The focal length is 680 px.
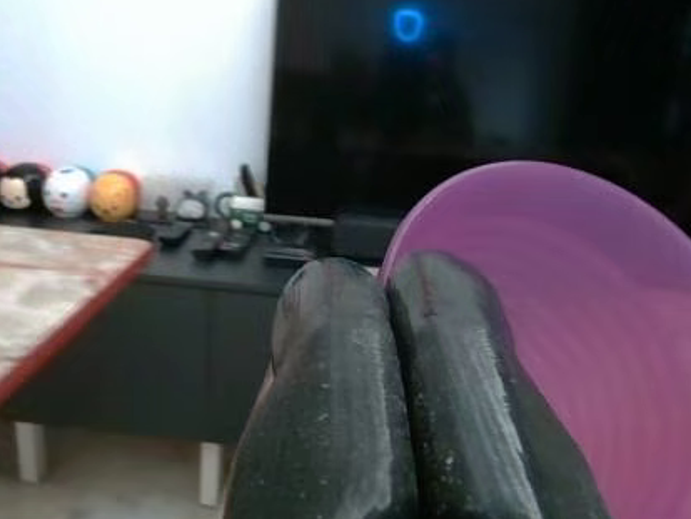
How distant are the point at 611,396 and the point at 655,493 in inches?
0.86

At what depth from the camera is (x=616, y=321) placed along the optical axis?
14.3 centimetres

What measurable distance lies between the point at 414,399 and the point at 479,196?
2.99 inches

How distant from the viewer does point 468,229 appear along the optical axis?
138 mm

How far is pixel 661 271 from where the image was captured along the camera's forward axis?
138 millimetres

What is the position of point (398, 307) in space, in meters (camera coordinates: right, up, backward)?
(0.007, -0.006, -0.088)

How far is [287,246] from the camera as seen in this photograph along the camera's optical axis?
4.705 feet

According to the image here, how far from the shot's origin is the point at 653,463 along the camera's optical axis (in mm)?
130

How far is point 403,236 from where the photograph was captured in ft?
0.417

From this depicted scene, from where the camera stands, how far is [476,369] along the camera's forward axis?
0.068 metres

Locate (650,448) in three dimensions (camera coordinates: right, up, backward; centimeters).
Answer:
(5.9, -3.7, -13.2)

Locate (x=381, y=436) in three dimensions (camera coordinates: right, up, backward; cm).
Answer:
(0.3, -1.6, -6.1)

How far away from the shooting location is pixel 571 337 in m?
0.147

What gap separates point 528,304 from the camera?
14.8 centimetres
